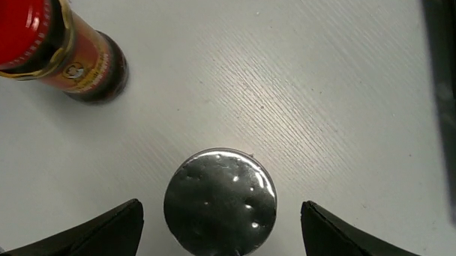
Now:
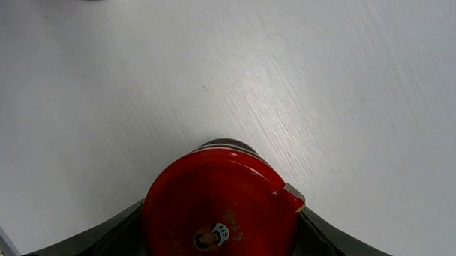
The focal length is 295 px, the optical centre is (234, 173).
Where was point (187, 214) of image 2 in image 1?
moved
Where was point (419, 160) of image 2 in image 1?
[331, 56]
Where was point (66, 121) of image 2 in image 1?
out of view
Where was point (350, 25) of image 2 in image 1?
out of view
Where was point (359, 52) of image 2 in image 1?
out of view
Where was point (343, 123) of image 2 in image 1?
[243, 40]
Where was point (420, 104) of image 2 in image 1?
[314, 2]
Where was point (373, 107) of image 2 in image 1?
[268, 18]
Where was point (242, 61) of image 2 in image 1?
[134, 10]
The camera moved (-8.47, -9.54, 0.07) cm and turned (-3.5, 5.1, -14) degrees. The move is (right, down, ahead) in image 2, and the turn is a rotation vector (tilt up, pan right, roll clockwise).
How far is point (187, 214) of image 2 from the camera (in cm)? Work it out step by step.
Match in image 1: it moved, so can't triangulate
Depth by eye ≈ 11.1 cm
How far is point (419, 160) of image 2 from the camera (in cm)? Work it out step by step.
Match in image 1: (331, 56)
Lens distortion: small
With the camera's turn undone = (331, 56) rotated by (3.5, -5.1, 14) degrees = (332, 63)
Disparity in y = 63 - 160 = -97 px
Pixels from centre = 63 - 173 = -110 px
Depth = (focal length × move down - pixels from centre × move ahead) / disparity = (295 × (-9.54) - (-110) × 0.07) / (-97) = (-2814.3 - (-7.7)) / (-97) = -2806.6 / (-97) = 28.9 cm
